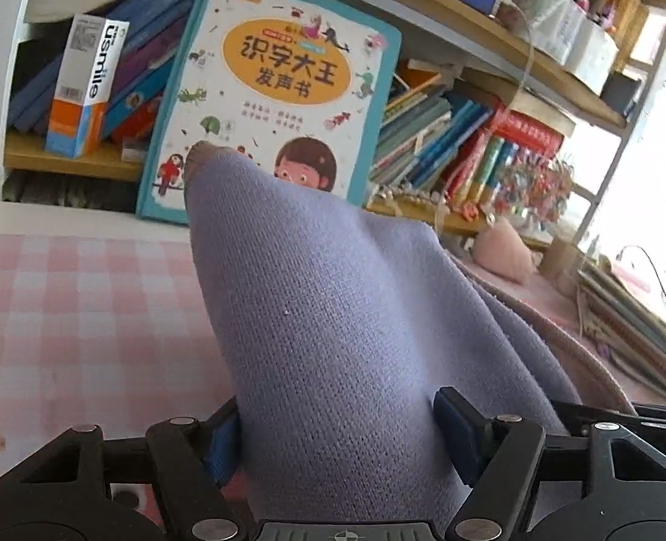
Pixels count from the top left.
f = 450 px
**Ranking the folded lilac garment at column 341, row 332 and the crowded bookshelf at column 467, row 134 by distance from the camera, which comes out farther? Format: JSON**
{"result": "crowded bookshelf"}

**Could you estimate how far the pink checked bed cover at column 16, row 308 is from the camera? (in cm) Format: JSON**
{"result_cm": 25.3}

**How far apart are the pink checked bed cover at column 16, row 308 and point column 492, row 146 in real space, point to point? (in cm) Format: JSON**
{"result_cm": 70.1}

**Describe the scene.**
A black gripper is at the bottom of the view, with a soft purple cloth raised up between its jaws. Behind it are a pink and white checked surface and shelves filled with books and assorted items. A bright area is visible on the right.

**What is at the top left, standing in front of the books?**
It is a small white, blue and orange box labelled usmile.

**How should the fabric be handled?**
Grip it gently and lift it slowly so that it doesn't snag or stretch.

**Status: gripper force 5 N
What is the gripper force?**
The gripper force is 5 N.

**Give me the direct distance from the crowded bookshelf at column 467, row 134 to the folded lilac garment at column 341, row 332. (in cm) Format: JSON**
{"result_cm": 60.2}

